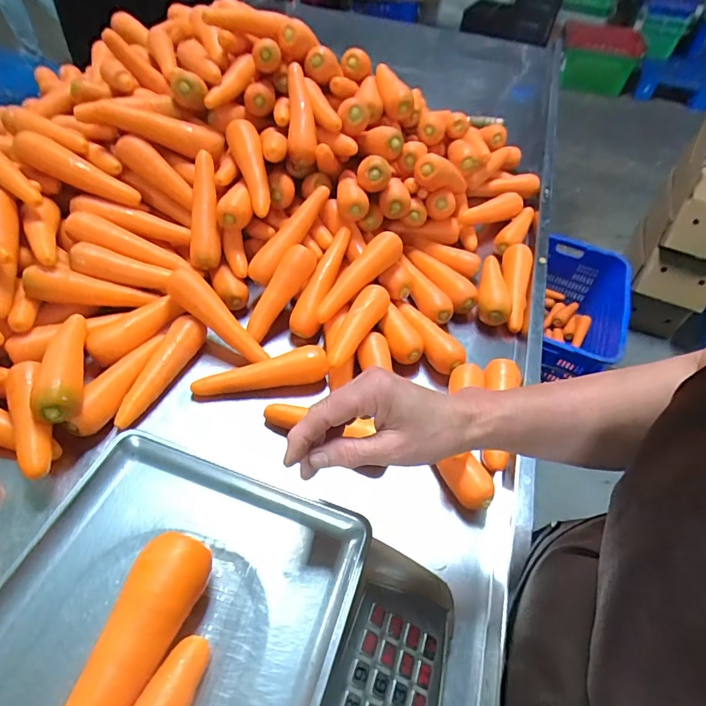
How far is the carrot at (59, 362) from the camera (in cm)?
51.8
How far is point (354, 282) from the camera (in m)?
0.629
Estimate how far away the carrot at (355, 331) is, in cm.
60.7
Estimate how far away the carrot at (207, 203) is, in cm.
66.7
